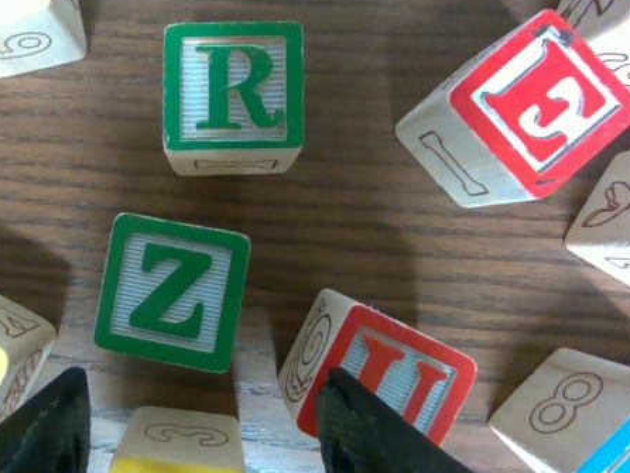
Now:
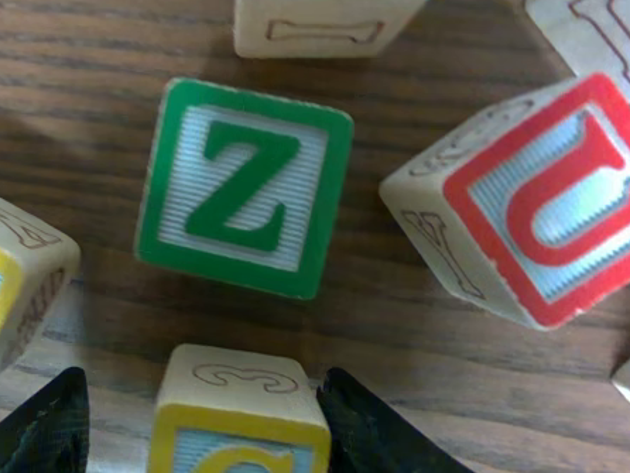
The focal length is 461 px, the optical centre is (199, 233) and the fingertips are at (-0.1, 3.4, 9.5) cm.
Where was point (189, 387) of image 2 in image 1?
[140, 444]
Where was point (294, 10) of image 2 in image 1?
[208, 156]
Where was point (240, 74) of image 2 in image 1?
[181, 187]
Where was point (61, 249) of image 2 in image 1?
[39, 333]
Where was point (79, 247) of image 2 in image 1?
[55, 328]
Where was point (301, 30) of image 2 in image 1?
[219, 163]
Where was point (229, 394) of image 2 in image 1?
[170, 449]
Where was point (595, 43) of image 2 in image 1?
[441, 165]
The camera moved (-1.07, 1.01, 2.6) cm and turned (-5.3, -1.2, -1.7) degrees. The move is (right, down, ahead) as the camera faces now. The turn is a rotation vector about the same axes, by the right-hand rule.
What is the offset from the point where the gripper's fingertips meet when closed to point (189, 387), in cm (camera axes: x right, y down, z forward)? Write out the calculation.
Same point in image 1: (140, 444)
Lens distortion: small
Without the rotation = (140, 444) rotated by (5.3, 1.2, 1.7) degrees = (146, 392)
Shift in x = 146 - 189 = -43 px
Pixels from centre = 146 - 199 = -53 px
Depth = (focal length × move right - pixels from centre × move ahead) / shift = (461 × (-1.07) - (-53) × 2.6) / (-43) = (-493.27 - (-137.8)) / (-43) = -355.47 / (-43) = 8.3 cm
Right of the camera = (x - centre x) × depth / focal length = (189 - 199) × 8.3 / 461 = -0.2 cm
Down from the camera = (y - centre y) × depth / focal length = (387 - 233) × 8.3 / 461 = 2.8 cm
Offset = (right, down, depth) - fingertips = (-0.2, 2.8, 8.3) - (-0.1, 3.4, 9.5) = (-0.1, -0.6, -1.2) cm
Between the fingers? maybe
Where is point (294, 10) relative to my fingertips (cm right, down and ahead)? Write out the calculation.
Same point in image 1: (208, 156)
Lens distortion: small
Without the rotation = (208, 156) rotated by (5.3, 1.2, 1.7) degrees = (221, 112)
Shift in y = 112 - 10 = 102 px
Pixels from centre = 112 - 233 = -121 px
Depth = (focal length × move down - pixels from centre × move ahead) / shift = (461 × 1.01 - (-121) × 2.6) / 102 = (465.61 - (-314.6)) / 102 = 780.21 / 102 = 7.6 cm
Right of the camera = (x - centre x) × depth / focal length = (294 - 199) × 7.6 / 461 = 1.6 cm
Down from the camera = (y - centre y) × depth / focal length = (10 - 233) × 7.6 / 461 = -3.7 cm
Offset = (right, down, depth) - fingertips = (1.6, -3.7, 7.6) - (-0.1, 3.4, 9.5) = (1.7, -7.1, -1.9) cm
Between the fingers? no
